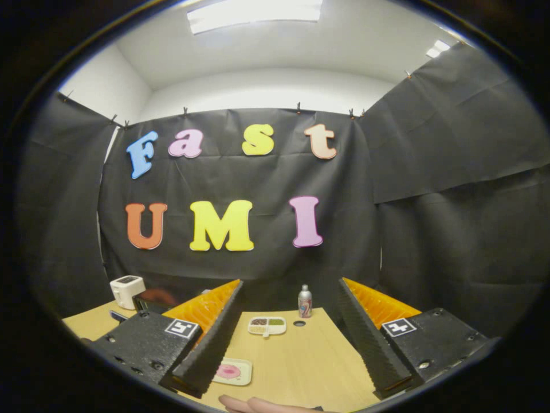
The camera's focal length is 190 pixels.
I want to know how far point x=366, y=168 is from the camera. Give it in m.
1.031 metres, roughly.

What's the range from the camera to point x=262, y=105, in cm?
It's roughly 110.8 centimetres from the lens.

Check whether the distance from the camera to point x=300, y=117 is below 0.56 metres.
No.

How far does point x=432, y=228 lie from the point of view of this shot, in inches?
Somewhere near 22.4 inches.

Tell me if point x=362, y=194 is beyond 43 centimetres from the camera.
Yes.

